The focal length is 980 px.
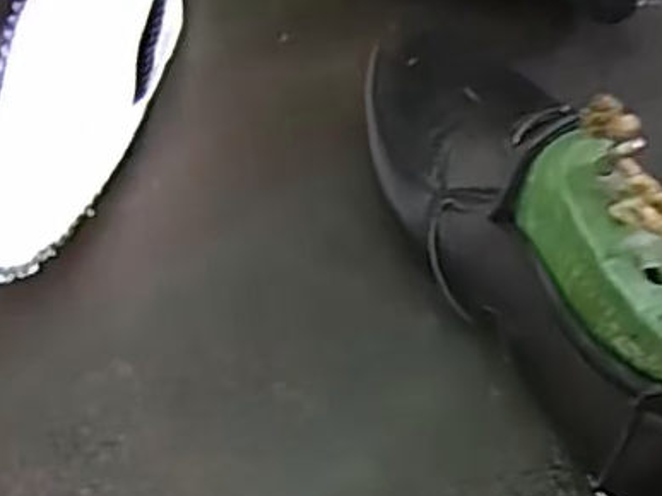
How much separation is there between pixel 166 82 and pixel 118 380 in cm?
18.5

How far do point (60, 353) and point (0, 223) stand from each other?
0.207 feet

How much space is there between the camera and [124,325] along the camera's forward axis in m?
0.470

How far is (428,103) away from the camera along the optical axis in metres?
0.444

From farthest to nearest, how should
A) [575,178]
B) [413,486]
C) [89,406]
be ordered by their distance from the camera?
[89,406] → [413,486] → [575,178]

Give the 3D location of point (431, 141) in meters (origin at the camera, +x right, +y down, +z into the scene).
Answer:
(0.045, -0.047, 0.429)

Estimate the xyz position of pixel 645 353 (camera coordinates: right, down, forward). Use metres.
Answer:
(0.108, 0.036, 0.324)

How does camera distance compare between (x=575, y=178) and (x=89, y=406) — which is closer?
(x=575, y=178)

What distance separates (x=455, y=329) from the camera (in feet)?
1.393

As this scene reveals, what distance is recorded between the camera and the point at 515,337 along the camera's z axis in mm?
379

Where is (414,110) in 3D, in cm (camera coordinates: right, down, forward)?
(3.9, -6.3, 44.8)

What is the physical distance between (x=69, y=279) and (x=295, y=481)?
0.529 feet

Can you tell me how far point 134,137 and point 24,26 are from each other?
79mm

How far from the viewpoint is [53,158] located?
0.487 metres

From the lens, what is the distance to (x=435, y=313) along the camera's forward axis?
0.433 meters

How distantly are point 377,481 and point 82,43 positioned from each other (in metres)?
0.265

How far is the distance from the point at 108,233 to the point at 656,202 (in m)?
0.278

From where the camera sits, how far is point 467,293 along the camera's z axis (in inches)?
15.72

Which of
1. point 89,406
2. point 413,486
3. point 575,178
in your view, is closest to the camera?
point 575,178

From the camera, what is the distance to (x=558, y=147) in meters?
0.354

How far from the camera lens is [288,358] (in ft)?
1.430
